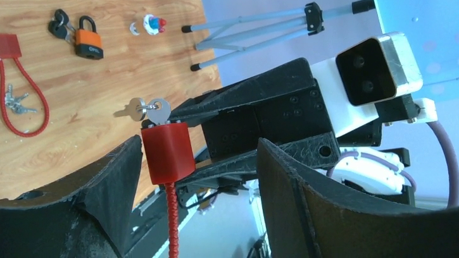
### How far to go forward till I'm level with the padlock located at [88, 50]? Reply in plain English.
Projected onto the approach axis, the distance from the fingertips to the padlock located at [88, 50] comes to 10.7 inches.

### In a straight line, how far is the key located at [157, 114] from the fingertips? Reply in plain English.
The Euclidean distance from the gripper fingertips to the key located at [157, 114] is 1.1 inches.

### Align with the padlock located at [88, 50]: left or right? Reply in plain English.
Relative to the gripper, the padlock located at [88, 50] is on the left.

